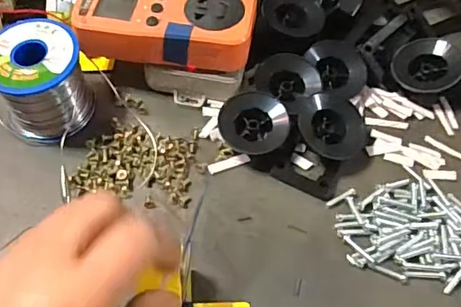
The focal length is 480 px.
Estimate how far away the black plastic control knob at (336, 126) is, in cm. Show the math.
Endpoints: (297, 126), (365, 126)
Actual size ≈ 4.8 cm
Apparent size = 365 − 297 = 68 px
Depth = focal length × actual size ÷ apparent size = 480 × 4.8 ÷ 68 = 33.9 cm
